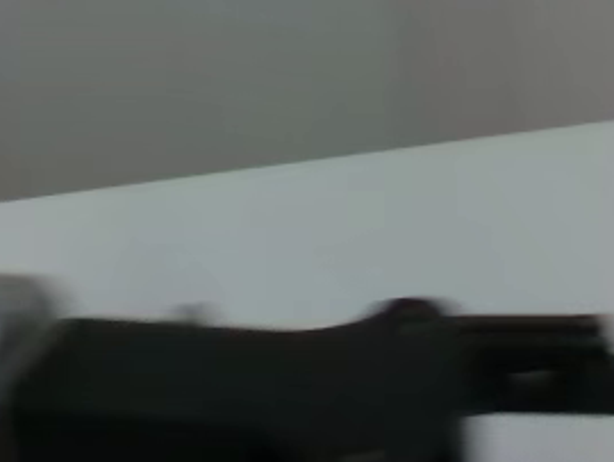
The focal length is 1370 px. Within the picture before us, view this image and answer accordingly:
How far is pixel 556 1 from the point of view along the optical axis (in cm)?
95.6

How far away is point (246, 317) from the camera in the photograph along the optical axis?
55.0 centimetres

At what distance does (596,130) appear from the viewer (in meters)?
0.665

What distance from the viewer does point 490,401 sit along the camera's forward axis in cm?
34.3

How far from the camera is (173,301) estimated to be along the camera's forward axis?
22.09 inches

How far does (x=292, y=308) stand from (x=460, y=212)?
0.327ft

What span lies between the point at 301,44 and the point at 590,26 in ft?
1.437

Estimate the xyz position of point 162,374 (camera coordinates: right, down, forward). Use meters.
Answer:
(-0.032, 0.032, 0.309)

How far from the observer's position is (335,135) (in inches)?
53.72

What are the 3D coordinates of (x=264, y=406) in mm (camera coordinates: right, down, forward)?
(-9, 37, 297)

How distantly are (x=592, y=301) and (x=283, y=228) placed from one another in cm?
13.8

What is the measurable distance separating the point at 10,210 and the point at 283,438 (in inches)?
14.46

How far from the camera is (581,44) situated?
3.068ft

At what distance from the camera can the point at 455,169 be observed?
0.639 meters

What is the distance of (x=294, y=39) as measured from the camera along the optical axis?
129.8 centimetres

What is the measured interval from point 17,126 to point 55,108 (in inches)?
1.64

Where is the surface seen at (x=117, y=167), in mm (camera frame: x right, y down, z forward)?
(-187, -63, 1359)
